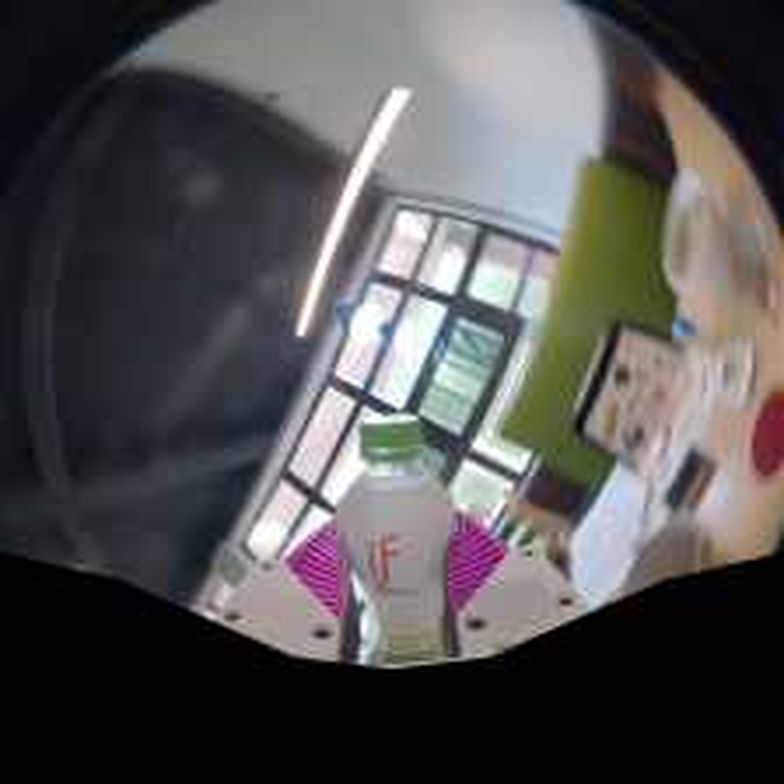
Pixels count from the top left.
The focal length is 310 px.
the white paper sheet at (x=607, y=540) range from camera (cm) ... 37
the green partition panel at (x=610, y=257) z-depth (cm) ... 84
